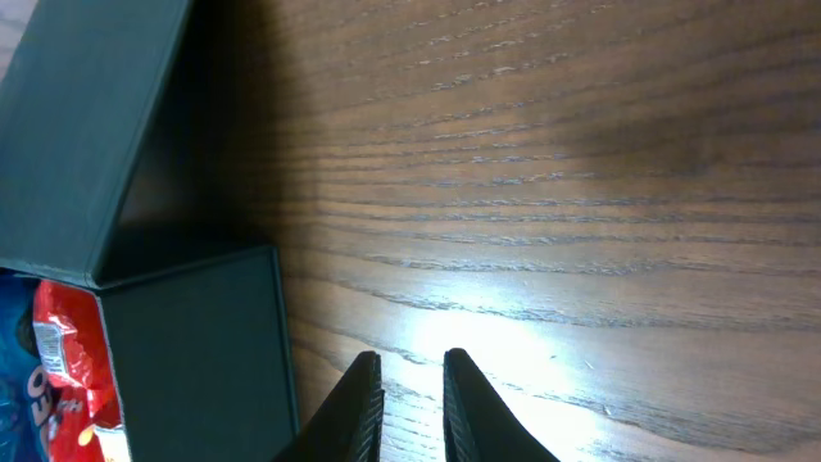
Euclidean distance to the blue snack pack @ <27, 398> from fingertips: 24.9 centimetres
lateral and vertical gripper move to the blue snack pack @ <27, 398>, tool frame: left 20.6 centimetres; down 10.5 centimetres
